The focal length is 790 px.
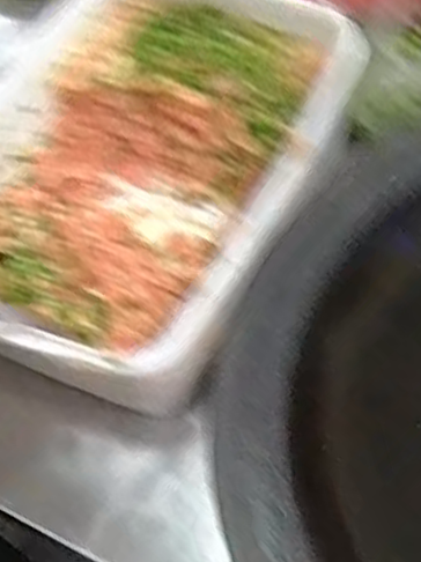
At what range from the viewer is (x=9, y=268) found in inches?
24.41

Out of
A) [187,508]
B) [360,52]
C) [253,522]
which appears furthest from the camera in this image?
[360,52]

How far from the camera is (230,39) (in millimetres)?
716

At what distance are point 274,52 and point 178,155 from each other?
0.119 metres

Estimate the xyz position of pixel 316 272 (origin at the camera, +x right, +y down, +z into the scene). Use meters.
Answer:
(0.081, -0.006, 0.603)

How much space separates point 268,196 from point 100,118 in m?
0.221

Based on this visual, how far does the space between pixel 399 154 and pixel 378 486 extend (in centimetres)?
27.0

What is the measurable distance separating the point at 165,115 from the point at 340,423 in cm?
31.6

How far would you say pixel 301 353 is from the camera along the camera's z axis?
585 mm

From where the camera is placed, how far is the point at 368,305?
0.618 metres

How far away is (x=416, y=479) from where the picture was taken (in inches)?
22.90

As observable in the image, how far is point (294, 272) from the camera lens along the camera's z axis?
1.987ft

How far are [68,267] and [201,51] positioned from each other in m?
0.230

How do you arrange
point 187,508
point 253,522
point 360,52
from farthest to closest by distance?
point 360,52 > point 187,508 > point 253,522

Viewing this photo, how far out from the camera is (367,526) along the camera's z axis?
1.792ft

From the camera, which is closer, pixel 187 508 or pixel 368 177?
pixel 187 508

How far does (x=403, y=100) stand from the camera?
26.73 inches

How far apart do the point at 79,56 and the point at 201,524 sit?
0.419 metres

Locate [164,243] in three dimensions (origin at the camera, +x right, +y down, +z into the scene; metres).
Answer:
(-0.038, -0.030, 0.699)

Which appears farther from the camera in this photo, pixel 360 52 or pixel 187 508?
pixel 360 52

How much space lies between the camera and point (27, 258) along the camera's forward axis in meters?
0.629

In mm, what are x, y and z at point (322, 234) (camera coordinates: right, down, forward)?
(87, -35, 620)

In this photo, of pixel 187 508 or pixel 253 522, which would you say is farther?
pixel 187 508
